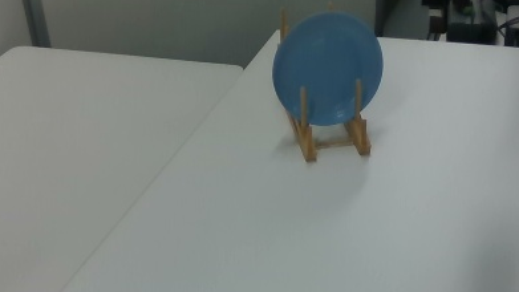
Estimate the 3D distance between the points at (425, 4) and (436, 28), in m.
0.04
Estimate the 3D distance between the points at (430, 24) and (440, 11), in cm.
2.2
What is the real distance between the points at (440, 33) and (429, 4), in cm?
5.5
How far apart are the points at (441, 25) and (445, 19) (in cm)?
0.9
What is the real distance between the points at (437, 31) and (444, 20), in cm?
1.5
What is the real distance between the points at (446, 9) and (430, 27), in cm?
2.9
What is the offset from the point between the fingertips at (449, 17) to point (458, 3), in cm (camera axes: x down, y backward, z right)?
-2.8, -2.7, 2.0
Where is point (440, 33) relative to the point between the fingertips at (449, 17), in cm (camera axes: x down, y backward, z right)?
3.0, 3.3, -2.1
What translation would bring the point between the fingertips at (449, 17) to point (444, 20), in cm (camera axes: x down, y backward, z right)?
1.7, 4.7, -2.0
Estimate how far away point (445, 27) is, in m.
1.04
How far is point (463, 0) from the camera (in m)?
1.10
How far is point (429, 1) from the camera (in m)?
1.00
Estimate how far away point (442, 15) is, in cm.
102.6
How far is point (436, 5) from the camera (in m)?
1.00
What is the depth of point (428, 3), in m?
1.00
